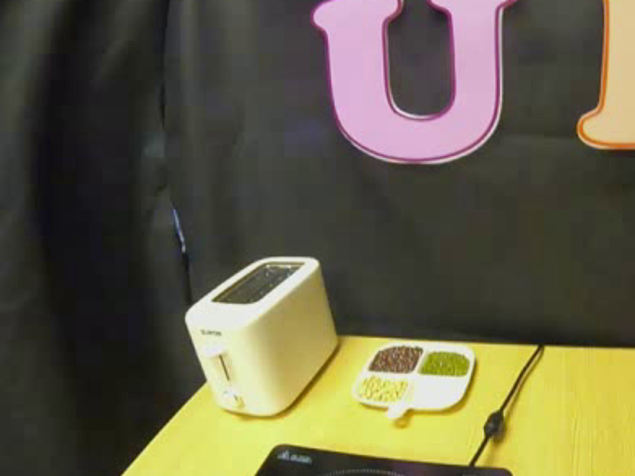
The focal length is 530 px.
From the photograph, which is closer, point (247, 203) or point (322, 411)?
point (322, 411)

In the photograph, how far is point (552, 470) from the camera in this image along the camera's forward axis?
46.5 cm

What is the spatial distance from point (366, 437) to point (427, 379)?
137 millimetres

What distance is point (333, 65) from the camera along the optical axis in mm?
733

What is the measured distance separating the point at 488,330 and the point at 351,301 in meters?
0.233

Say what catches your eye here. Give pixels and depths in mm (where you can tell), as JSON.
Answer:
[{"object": "black cord", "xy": [497, 416]}, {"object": "white toaster", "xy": [262, 333], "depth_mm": 665}]

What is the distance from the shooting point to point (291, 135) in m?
0.809

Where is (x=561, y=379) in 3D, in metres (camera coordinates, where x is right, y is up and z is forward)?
(0.323, -0.220, 0.620)

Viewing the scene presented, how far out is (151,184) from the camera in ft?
3.162

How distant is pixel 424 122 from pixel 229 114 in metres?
0.348

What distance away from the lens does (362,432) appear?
0.618 meters

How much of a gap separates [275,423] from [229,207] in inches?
16.52

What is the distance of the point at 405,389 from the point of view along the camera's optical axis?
0.671 meters

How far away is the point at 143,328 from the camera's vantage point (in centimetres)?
99.4

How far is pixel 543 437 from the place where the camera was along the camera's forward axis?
1.703ft

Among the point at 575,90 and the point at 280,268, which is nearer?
the point at 575,90

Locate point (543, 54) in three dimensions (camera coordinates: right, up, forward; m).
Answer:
(0.255, 0.272, 0.576)

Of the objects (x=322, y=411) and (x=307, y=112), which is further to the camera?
(x=307, y=112)
